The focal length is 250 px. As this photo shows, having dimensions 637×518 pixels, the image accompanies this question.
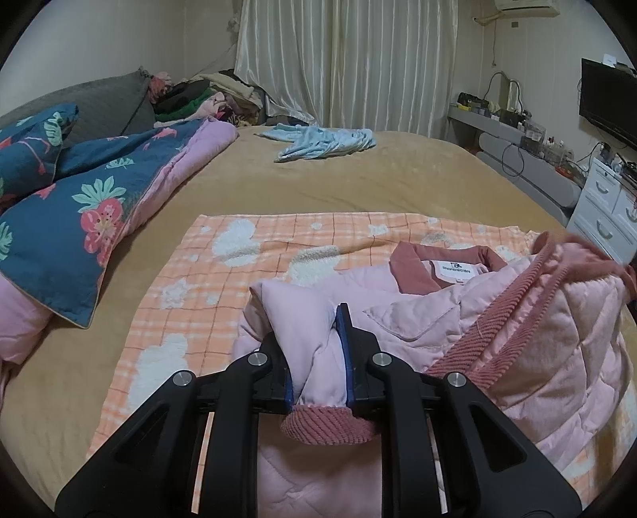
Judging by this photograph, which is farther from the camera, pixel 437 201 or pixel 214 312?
pixel 437 201

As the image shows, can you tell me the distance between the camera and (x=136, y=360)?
252 mm

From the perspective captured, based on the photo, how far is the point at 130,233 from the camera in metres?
0.445

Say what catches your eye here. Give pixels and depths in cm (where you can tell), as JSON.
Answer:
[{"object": "orange checked blanket", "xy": [247, 279]}, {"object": "light-blue garment", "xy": [321, 141], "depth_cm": 90.7}, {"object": "pink quilted jacket", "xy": [458, 319]}, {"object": "grey shelf", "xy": [530, 158]}, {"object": "tan bed", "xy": [397, 180], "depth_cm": 71.8}]

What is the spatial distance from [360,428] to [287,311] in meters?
0.054

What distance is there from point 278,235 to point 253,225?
0.067 meters

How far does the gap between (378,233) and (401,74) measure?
2365 millimetres

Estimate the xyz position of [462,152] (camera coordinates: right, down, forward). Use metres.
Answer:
(0.828, -0.582, 1.154)

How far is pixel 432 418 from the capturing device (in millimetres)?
64

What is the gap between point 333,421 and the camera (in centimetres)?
7.0

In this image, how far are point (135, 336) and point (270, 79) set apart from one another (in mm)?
2452

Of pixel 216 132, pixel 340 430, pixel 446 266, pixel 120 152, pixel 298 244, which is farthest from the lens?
pixel 216 132

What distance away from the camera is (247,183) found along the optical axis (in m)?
0.677

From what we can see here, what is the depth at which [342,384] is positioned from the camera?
8.0 cm

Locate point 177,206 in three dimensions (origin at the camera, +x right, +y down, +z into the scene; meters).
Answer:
(-0.381, -0.128, 0.579)

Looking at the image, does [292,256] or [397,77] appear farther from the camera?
[397,77]

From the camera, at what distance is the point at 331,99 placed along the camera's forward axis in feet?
6.805

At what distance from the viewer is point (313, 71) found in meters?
1.884
